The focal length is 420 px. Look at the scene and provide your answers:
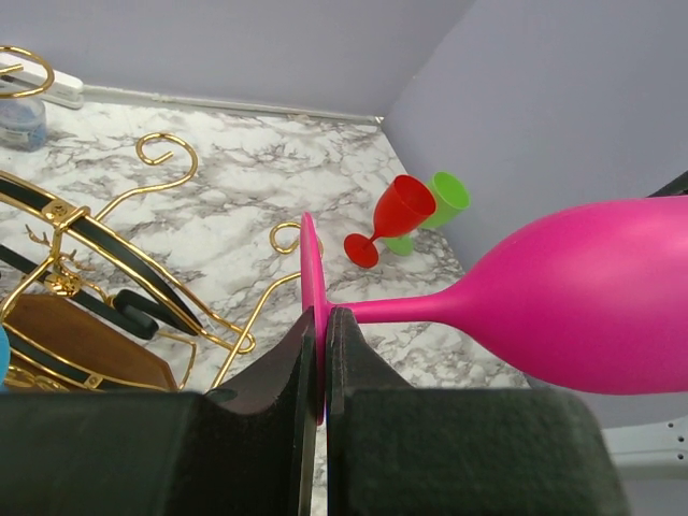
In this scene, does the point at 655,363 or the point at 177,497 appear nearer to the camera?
the point at 177,497

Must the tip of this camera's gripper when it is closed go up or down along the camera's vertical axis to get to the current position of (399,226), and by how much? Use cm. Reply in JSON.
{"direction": "up", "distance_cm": 7.9}

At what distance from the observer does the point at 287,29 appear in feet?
2.42

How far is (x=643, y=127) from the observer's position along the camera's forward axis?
66.7 cm

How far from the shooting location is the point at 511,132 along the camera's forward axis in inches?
33.00

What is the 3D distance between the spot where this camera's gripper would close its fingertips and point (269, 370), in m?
0.06

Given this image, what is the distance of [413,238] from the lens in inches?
34.91

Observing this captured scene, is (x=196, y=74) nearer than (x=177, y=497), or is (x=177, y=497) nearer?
(x=177, y=497)

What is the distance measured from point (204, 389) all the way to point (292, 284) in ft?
0.70

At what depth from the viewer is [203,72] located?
29.19 inches

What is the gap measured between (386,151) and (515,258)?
892 mm

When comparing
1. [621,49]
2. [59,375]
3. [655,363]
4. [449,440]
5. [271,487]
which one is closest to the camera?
[449,440]

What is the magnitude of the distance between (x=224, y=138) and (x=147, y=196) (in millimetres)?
202

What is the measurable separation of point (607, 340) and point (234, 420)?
136 millimetres

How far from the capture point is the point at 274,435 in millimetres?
69

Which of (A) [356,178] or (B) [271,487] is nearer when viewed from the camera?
(B) [271,487]

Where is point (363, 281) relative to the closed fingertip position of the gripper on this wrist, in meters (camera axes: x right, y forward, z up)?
(0.035, 0.602, -0.012)

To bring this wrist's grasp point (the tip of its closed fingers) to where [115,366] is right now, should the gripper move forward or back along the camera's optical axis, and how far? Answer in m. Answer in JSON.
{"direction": "forward", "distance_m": 0.313}

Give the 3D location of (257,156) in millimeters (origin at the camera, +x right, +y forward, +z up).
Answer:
(-166, 772, 197)

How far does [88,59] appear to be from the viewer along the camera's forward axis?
63.4cm

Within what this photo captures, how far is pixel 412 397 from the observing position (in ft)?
0.11

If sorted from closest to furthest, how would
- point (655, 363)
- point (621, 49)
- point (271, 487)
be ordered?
point (271, 487) < point (655, 363) < point (621, 49)

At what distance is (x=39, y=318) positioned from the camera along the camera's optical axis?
44.9 centimetres

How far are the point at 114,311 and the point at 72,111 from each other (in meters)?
0.47

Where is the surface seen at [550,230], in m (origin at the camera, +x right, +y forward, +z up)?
(0.074, 0.153, 0.012)

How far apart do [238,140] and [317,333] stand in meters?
0.71

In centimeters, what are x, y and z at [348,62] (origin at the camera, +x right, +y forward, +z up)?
(0.2, 87.0, 41.6)
